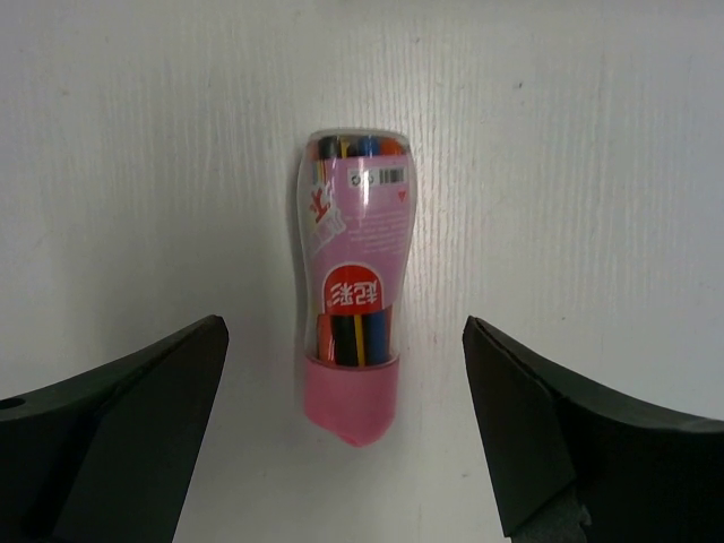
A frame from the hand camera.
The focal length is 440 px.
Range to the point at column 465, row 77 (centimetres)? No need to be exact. It's about 21 centimetres away.
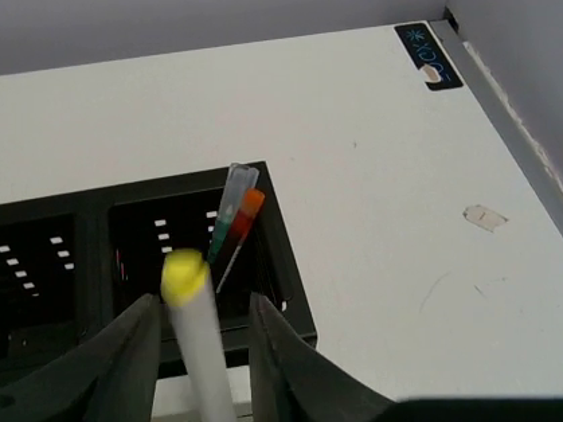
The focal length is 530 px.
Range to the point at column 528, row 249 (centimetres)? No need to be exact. It's about 42 centimetres away.
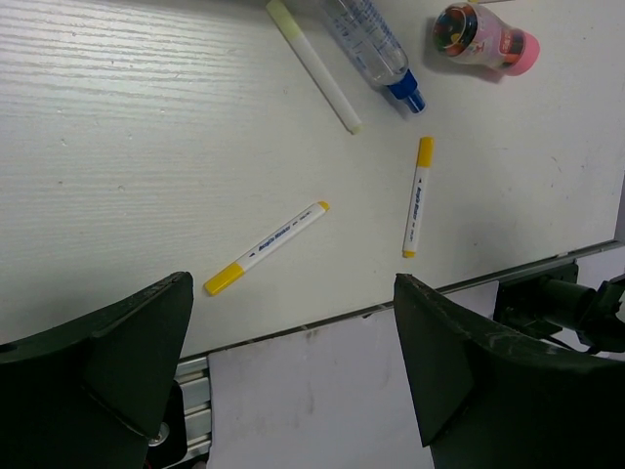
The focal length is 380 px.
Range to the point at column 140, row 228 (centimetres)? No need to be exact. It's about 26 centimetres away.
